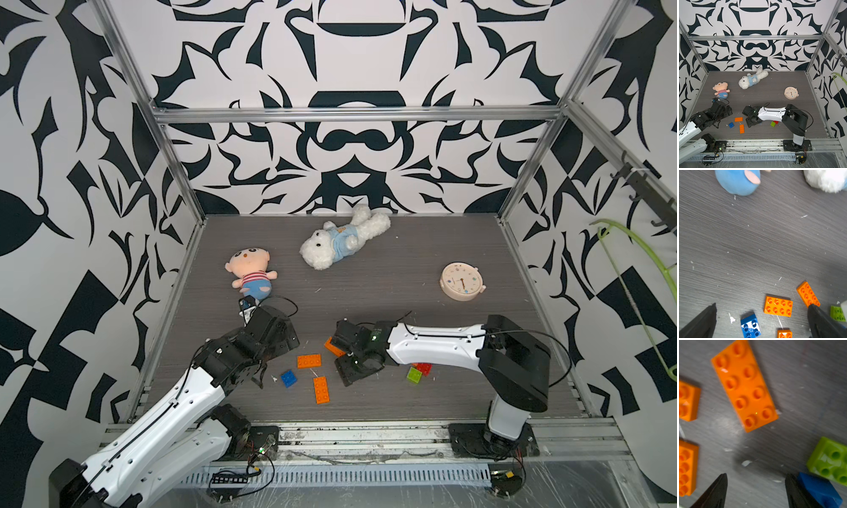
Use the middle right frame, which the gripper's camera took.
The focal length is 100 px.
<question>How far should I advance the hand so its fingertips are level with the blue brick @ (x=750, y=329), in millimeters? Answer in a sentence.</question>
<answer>Only counting the approach direction, the blue brick @ (x=750, y=329) is forward of the fingertip plane by 45 millimeters.</answer>
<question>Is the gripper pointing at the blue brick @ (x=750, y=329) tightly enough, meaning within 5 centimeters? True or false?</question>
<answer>false</answer>
